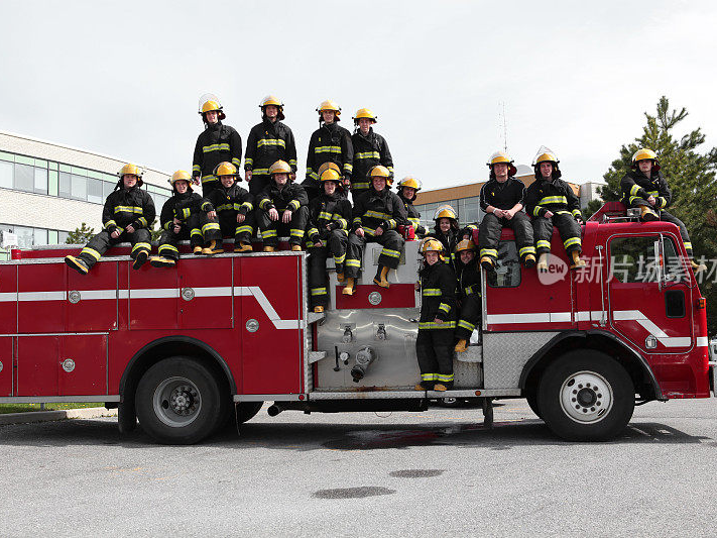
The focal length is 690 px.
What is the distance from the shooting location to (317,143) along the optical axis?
10015 mm

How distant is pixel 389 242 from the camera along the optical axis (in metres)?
8.35

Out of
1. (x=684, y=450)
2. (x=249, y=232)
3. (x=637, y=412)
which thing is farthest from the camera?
(x=637, y=412)

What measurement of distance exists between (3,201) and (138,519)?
37534 millimetres

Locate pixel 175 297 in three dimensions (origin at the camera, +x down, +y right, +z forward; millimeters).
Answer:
(351, -2269, 8608)

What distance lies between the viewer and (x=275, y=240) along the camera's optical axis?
8749 mm

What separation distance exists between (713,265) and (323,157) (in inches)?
211

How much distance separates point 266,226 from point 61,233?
119 feet

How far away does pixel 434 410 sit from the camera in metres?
13.1

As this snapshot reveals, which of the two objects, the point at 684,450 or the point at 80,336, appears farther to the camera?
the point at 80,336

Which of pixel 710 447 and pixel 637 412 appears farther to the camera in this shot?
pixel 637 412

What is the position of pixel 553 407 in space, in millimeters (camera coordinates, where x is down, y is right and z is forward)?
(1579, 2224, 7916)

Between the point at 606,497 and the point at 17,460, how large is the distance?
20.2ft

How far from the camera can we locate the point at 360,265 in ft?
27.5

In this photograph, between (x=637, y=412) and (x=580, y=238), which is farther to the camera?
(x=637, y=412)

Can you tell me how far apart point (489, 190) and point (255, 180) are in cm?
338

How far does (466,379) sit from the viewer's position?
819cm

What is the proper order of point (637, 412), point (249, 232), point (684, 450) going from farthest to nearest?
1. point (637, 412)
2. point (249, 232)
3. point (684, 450)

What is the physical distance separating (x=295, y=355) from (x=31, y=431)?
4.47 m

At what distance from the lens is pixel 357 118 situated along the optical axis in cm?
1016

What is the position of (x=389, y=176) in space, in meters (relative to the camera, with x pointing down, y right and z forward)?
(-1.22, 0.41, 9.09)

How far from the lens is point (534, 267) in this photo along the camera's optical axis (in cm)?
811

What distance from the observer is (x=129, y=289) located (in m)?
8.71
